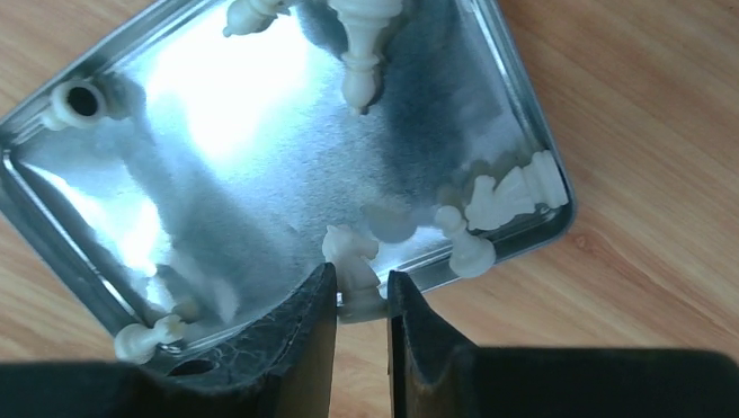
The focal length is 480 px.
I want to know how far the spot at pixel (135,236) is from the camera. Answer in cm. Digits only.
19.4
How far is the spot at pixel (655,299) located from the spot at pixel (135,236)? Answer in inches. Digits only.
7.8
